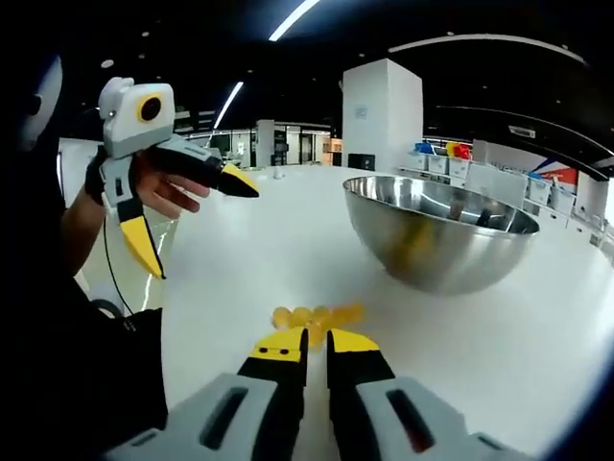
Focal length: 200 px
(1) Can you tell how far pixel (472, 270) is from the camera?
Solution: About 0.09 metres
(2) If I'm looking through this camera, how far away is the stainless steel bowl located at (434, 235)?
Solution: About 0.10 metres
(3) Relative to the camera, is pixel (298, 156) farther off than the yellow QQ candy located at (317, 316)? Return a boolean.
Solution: True
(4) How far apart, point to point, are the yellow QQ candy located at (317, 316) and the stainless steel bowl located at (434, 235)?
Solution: About 0.10 metres
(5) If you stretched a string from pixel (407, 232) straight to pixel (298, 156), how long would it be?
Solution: About 5.95 metres
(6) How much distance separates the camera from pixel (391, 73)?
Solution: About 2.17 metres
